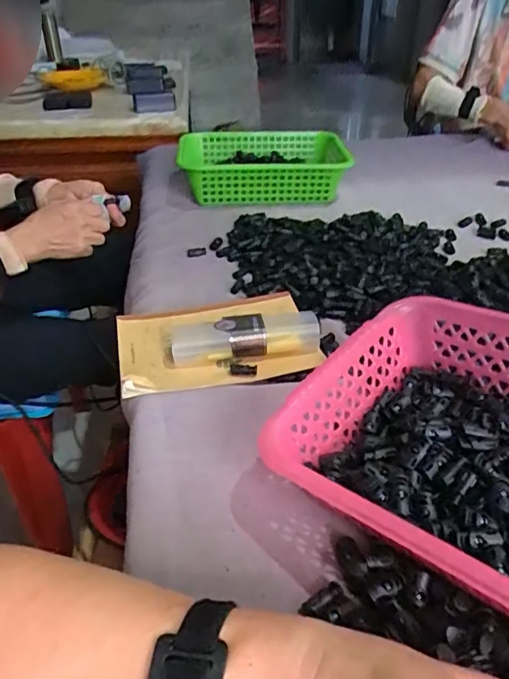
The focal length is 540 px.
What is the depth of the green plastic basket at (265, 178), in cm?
99.7
